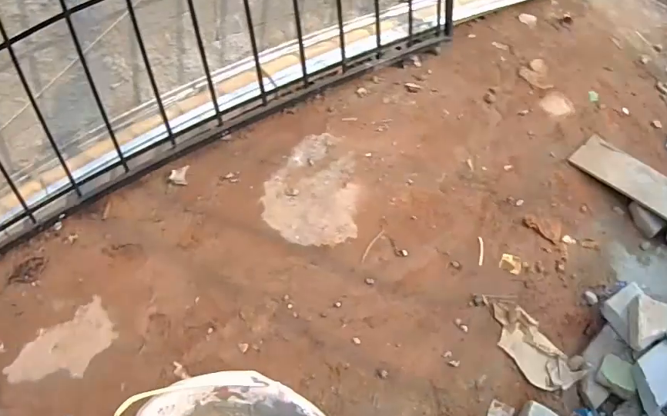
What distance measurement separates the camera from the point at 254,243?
5.797ft

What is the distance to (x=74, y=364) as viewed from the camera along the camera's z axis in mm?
1406

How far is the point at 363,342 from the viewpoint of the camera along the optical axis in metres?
1.546

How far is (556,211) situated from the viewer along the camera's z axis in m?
1.969

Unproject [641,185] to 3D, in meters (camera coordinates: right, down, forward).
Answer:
(1.532, -0.137, 1.993)

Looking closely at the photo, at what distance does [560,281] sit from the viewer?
1762mm

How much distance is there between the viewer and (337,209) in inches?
72.24

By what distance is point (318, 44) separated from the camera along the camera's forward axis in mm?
2235

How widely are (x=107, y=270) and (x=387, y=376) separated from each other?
1.103m

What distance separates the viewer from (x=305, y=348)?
5.026 ft

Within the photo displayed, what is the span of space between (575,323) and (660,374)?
413 mm

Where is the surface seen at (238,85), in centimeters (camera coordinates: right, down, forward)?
(-42.9, -56.4, 209.3)

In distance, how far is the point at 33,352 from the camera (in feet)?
4.719

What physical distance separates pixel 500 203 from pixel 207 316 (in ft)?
4.170

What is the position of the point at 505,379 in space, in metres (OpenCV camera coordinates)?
(0.601, 0.583, 1.484)
